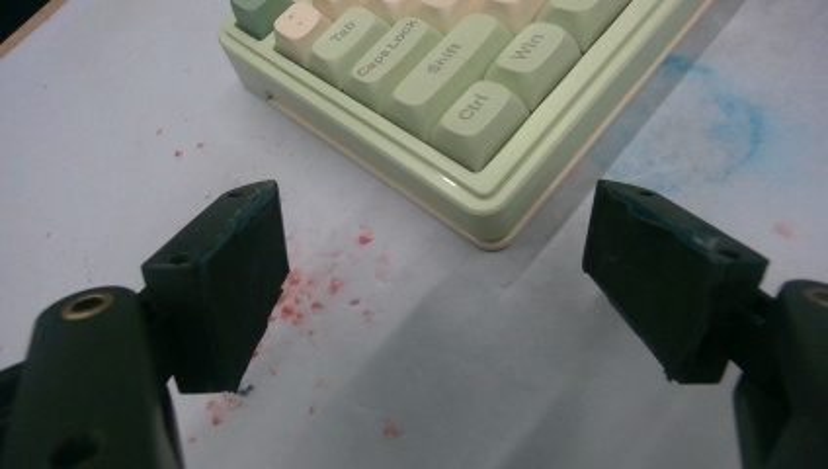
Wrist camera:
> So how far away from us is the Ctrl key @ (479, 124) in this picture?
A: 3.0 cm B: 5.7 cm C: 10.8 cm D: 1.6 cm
C
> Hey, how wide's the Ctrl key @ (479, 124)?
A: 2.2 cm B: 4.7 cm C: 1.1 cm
A
